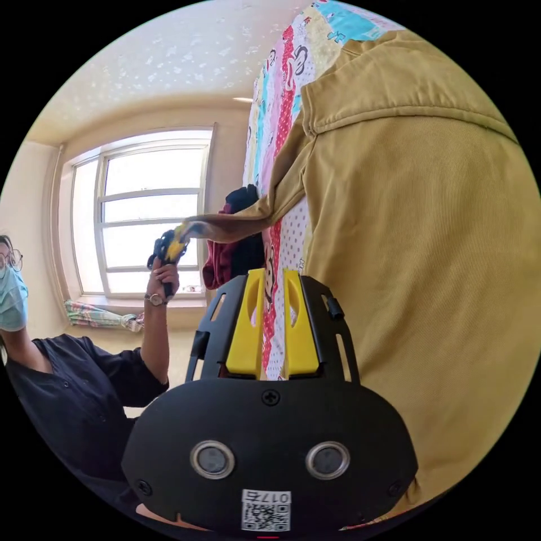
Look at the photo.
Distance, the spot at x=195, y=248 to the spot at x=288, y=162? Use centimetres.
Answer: About 161.3cm
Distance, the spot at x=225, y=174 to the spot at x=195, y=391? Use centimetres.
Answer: About 160.2cm
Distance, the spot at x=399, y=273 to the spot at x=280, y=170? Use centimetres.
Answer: About 31.9cm
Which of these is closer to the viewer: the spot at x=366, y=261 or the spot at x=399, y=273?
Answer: The spot at x=399, y=273
